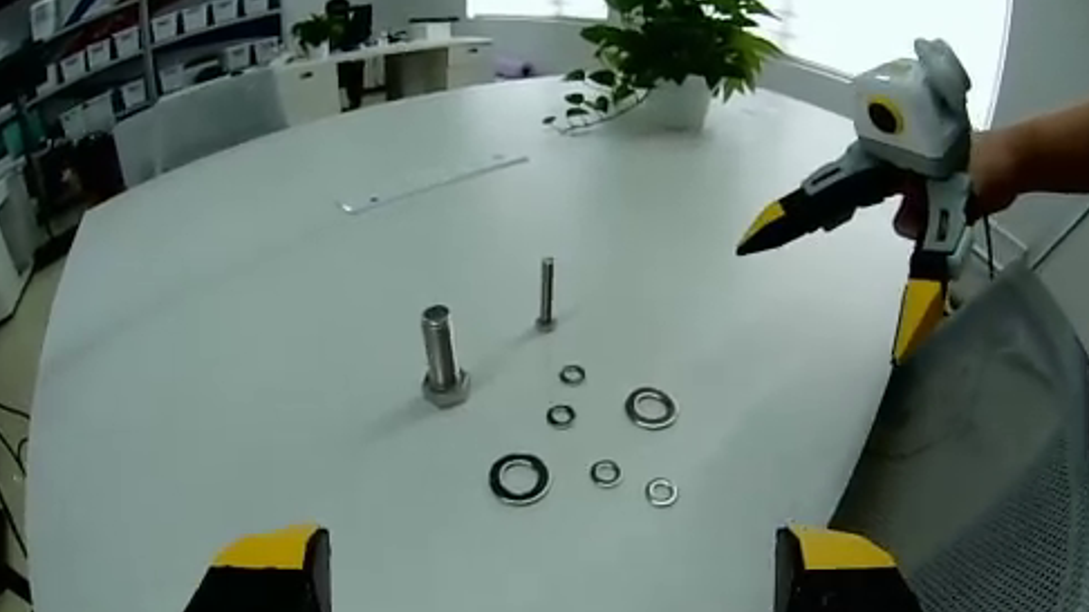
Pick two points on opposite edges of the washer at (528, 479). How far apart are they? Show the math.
Physical size: about 3.6 cm
Endpoints: (489, 479), (550, 479)
Size in pixels = 550 - 489 = 61 px
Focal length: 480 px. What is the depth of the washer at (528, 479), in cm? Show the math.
Depth = focal length * physical size / size in pixels = 480 * 3.6 / 61 = 28.3 cm
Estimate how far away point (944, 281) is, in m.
0.194
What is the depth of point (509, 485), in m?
0.268
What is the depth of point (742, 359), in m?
0.362
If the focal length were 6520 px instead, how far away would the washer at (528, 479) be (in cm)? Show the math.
Depth = focal length * physical size / size in pixels = 6520 * 3.6 / 61 = 384.8 cm
